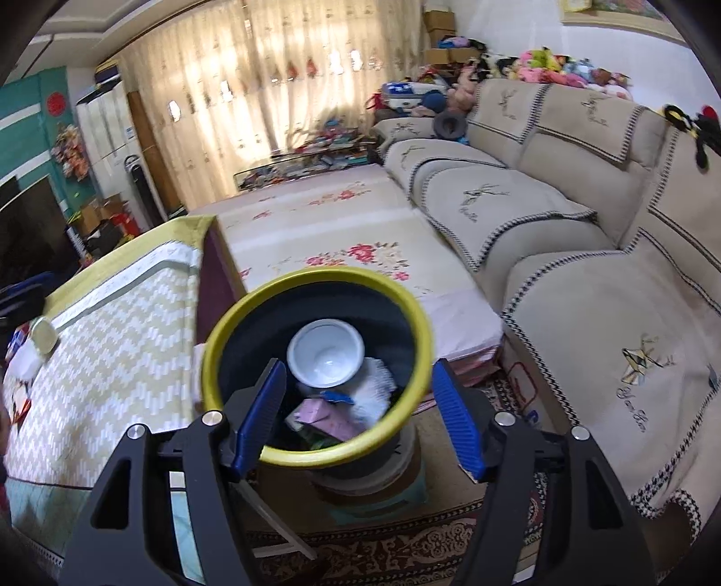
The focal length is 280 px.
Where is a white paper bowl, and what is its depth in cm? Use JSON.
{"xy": [326, 350], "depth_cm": 38.1}
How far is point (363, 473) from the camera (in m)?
0.377
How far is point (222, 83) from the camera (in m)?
1.875
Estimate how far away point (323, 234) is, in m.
1.425
